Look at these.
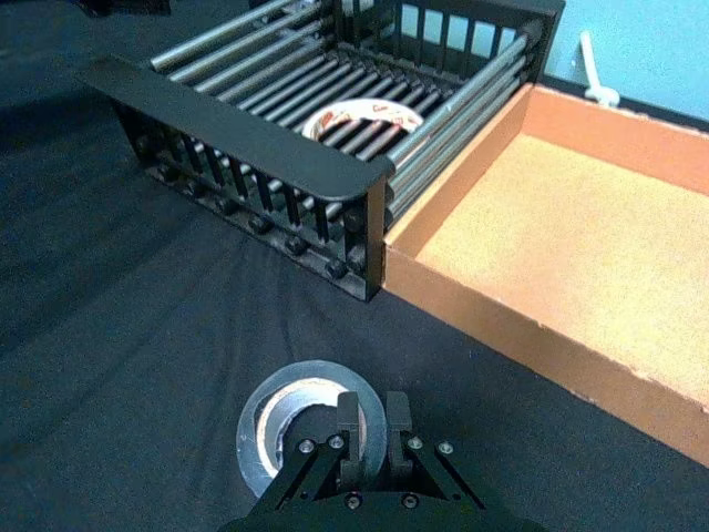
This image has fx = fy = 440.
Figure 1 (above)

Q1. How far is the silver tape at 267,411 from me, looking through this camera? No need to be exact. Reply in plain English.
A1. The silver tape at 267,411 sits 19 cm from the camera.

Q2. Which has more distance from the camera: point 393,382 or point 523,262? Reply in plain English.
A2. Of the two, point 523,262 and point 393,382, the farther is point 523,262.

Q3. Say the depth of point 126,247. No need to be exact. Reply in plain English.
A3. Point 126,247 sits 29 cm from the camera.

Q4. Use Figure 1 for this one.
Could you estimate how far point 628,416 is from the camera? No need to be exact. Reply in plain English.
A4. From where the picture was taken, point 628,416 is about 20 cm away.

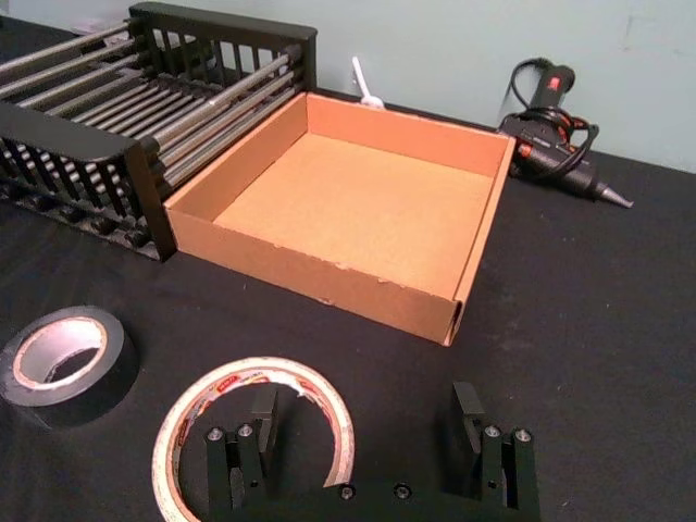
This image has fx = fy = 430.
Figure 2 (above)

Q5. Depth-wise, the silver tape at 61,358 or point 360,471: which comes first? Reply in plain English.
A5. Between the silver tape at 61,358 and point 360,471, the lens is nearest to point 360,471.

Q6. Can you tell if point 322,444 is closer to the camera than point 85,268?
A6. yes

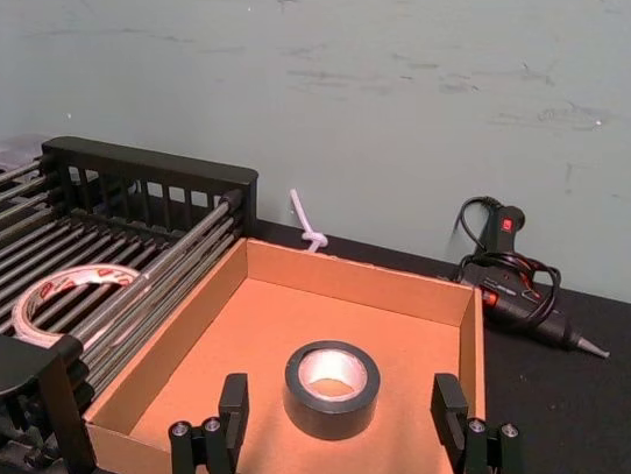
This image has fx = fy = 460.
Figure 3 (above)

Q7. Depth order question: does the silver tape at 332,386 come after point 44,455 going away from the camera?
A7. yes

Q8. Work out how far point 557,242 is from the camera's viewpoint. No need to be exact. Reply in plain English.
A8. Seen from the camera, point 557,242 lies at a depth of 42 cm.

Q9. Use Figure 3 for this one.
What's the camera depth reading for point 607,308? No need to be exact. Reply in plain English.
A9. The distance from the camera to point 607,308 comes out to 40 cm.

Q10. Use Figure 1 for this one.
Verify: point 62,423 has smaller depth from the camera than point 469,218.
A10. yes

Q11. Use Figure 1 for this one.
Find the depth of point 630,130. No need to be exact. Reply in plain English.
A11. The range from the camera to point 630,130 is 30 cm.

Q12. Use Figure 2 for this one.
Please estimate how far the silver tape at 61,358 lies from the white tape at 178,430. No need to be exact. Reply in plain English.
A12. Measured in 3D, the distance from the silver tape at 61,358 to the white tape at 178,430 is 9 cm.

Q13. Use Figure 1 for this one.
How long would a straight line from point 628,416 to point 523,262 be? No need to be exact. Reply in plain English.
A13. Between point 628,416 and point 523,262, the distance is 10 cm.

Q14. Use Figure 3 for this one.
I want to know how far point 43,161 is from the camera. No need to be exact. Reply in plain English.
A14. Along the camera's viewing axis, point 43,161 is 42 cm out.

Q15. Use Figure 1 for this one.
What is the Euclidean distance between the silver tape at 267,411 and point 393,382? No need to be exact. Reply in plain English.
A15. The Euclidean distance from the silver tape at 267,411 to point 393,382 measures 6 cm.

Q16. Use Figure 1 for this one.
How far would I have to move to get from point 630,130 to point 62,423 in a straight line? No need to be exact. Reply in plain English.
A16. Straight-line distance, point 630,130 to point 62,423: 39 cm.

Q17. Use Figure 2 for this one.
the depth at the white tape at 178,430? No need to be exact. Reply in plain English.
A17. Relative to the camera, the white tape at 178,430 sits at a depth of 20 cm.

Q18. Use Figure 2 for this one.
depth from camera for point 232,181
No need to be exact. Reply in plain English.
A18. From the look of it, point 232,181 is 33 cm from the camera.

